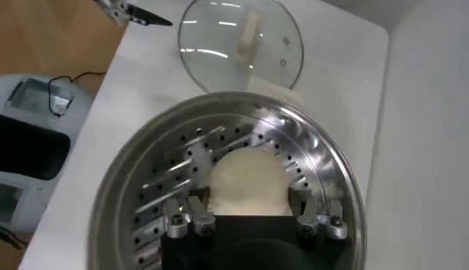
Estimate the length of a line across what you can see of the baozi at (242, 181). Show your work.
True size ~ 7.6 cm
Edges: (209, 181), (289, 181)
Size in the image = 289 - 209 = 80 px
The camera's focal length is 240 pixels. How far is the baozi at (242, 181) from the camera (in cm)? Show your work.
Depth = focal length * true size / size in the image = 240 * 7.6 / 80 = 22.8 cm
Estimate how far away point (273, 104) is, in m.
0.289
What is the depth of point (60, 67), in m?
1.147
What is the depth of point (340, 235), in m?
0.145
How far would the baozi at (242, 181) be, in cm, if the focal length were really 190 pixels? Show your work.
Depth = focal length * true size / size in the image = 190 * 7.6 / 80 = 18.1 cm
